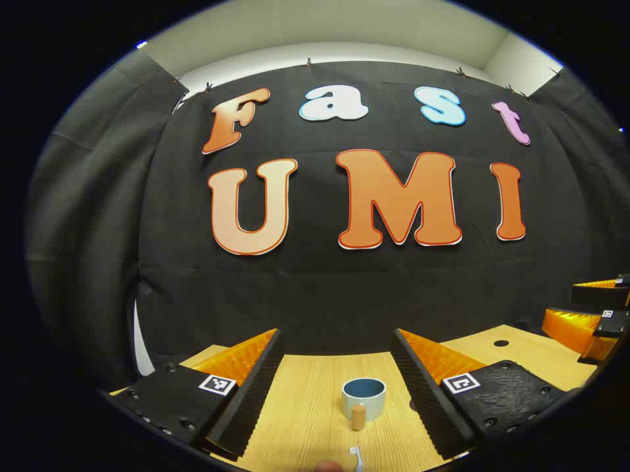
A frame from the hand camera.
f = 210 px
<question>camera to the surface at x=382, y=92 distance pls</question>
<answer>22.6 inches</answer>
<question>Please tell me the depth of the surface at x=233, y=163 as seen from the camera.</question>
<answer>24.2 inches</answer>
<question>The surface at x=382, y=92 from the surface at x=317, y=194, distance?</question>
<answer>20.5 inches</answer>
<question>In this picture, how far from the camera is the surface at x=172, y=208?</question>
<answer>25.6 inches</answer>
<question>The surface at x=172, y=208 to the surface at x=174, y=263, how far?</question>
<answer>9.0 inches</answer>
